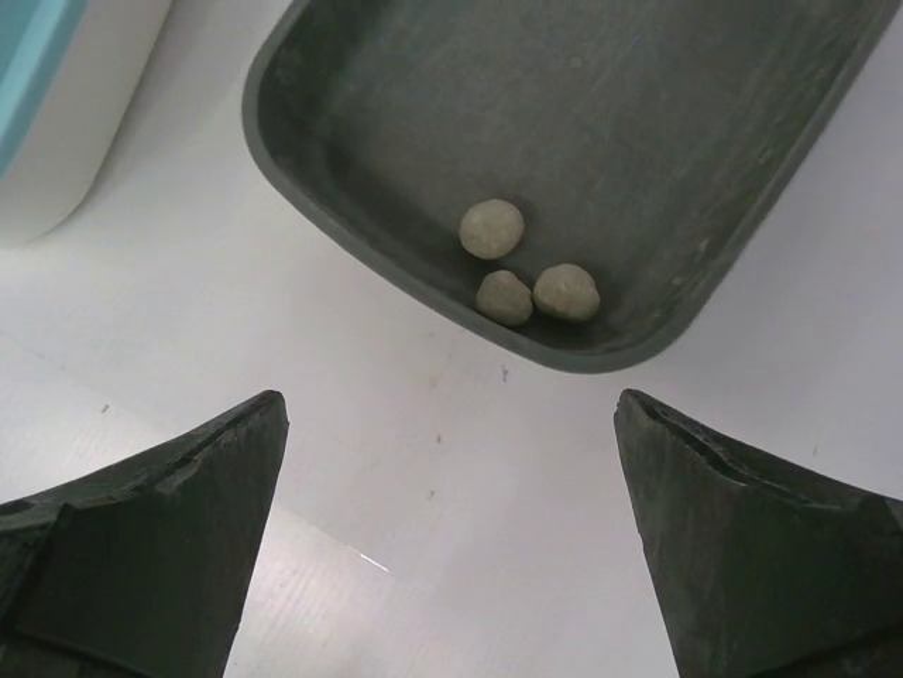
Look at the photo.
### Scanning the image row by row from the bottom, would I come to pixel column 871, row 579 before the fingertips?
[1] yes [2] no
[1] yes

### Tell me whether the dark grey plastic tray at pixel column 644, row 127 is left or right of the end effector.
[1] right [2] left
[1] right

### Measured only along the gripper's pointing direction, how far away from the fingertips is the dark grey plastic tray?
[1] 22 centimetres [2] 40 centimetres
[1] 22 centimetres

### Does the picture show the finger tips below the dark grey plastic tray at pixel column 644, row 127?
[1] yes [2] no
[1] yes

